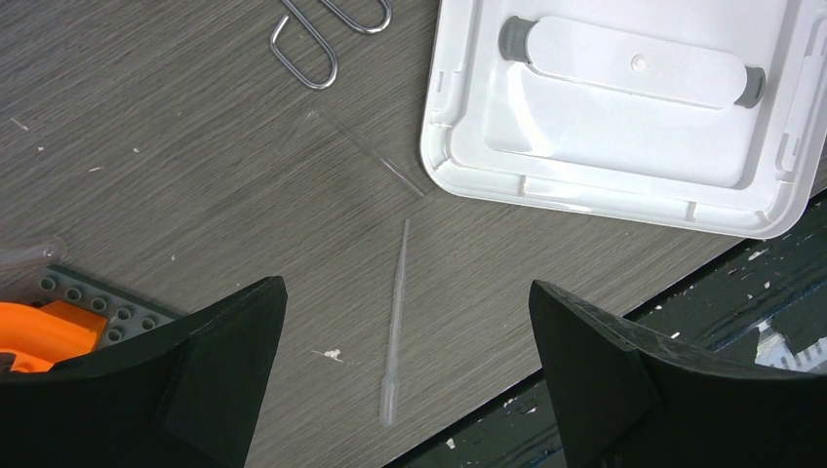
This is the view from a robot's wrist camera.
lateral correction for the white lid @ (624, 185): 15.8cm to the right.
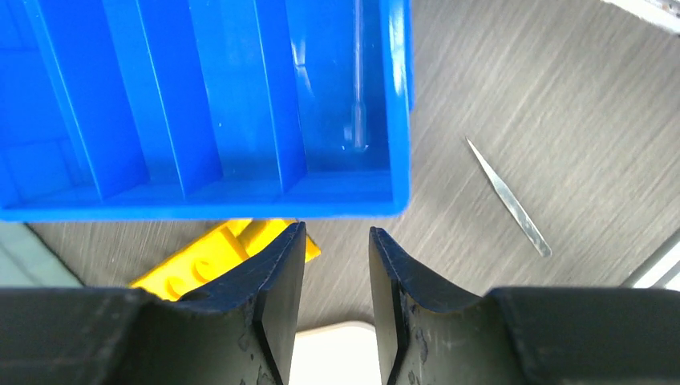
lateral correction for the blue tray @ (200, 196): 10.6cm to the left.
